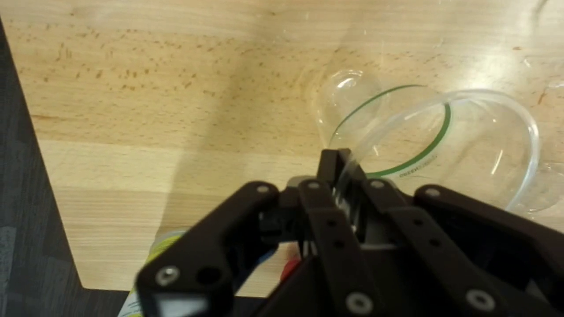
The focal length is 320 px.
For this image, determine the depth of the point at [438, 200]. 114 millimetres
the depth at the point at [127, 142]? 246 millimetres
What's the 3D distance the point at [501, 103] to the point at [13, 246]? 1956 millimetres
please estimate depth for the point at [501, 103] 224 millimetres
